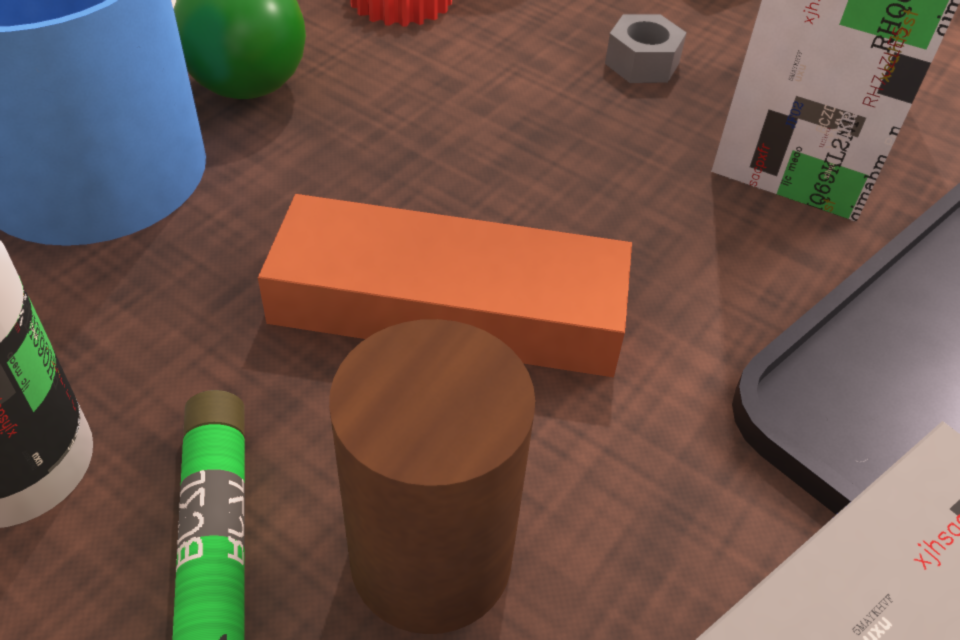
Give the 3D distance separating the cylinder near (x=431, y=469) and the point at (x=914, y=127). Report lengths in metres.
0.33 m
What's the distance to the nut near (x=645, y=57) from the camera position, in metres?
0.43 m
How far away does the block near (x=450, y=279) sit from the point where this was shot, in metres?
0.32 m
